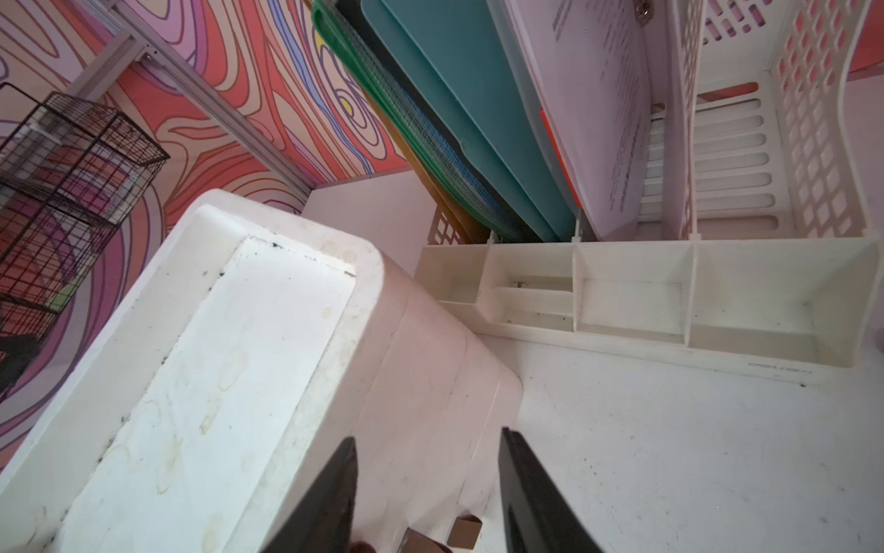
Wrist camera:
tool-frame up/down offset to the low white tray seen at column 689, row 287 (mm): down by 23
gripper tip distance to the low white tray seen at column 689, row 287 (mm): 244
